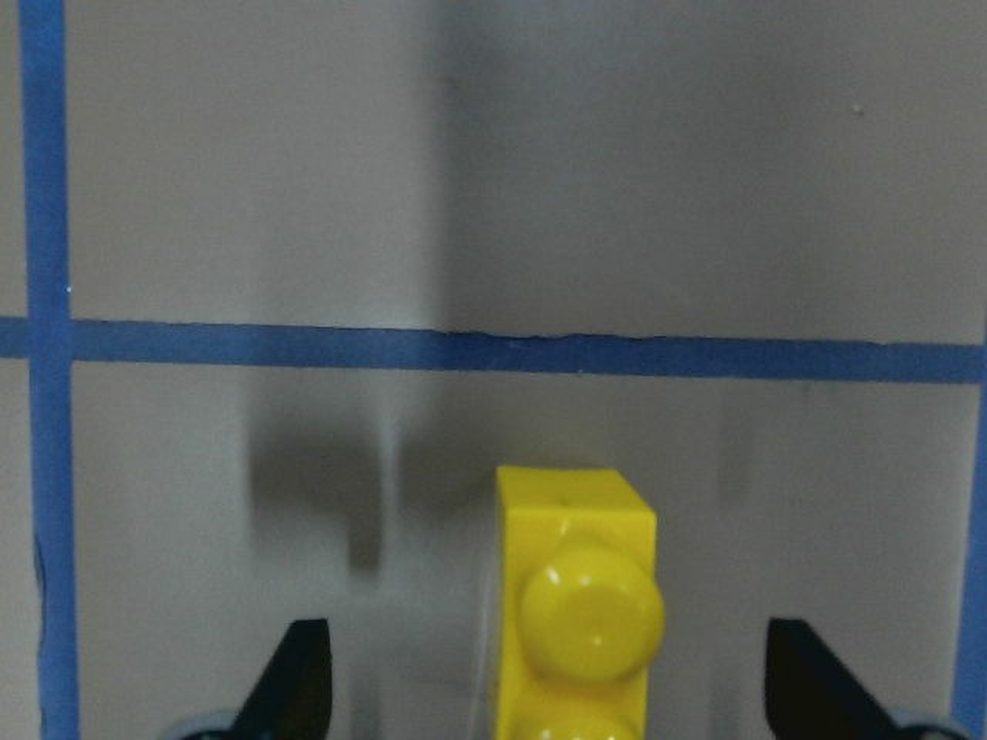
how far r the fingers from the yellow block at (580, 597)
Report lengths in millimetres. Approximately 31 mm.
